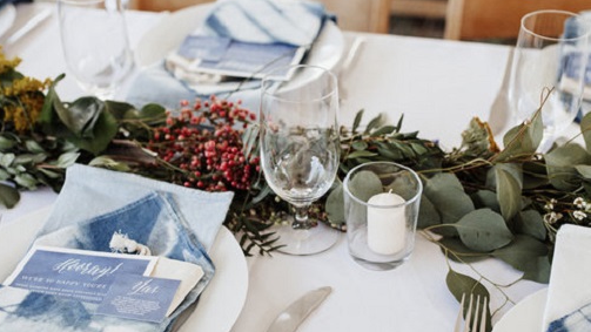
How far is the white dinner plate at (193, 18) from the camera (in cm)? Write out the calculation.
Endpoints: (138, 40), (346, 43)
Actual span ≈ 36.0 cm
Span in the image = √((346 − 138)² + (43 − 40)²) = 208 px
Focal length ≈ 780 px
Depth = focal length × actual span ÷ span in the image = 780 × 36.0 ÷ 208 = 135.0 cm
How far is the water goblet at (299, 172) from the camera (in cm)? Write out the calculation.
Endpoints: (298, 66), (302, 255)
Actual span ≈ 21.8 cm
Span in the image = √((302 − 298)² + (255 − 66)²) = 189 px
Depth = focal length × actual span ÷ span in the image = 780 × 21.8 ÷ 189 = 90.0 cm
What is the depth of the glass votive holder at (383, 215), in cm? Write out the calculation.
Endpoints: (382, 161), (382, 269)
Actual span ≈ 12.6 cm
Span in the image = 269 − 161 = 108 px
Depth = focal length × actual span ÷ span in the image = 780 × 12.6 ÷ 108 = 91.0 cm
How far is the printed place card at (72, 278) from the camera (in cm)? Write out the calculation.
Endpoints: (18, 265), (147, 276)
Actual span ≈ 14.1 cm
Span in the image = √((147 − 18)² + (276 − 265)²) = 129 px
Depth = focal length × actual span ÷ span in the image = 780 × 14.1 ÷ 129 = 85.3 cm
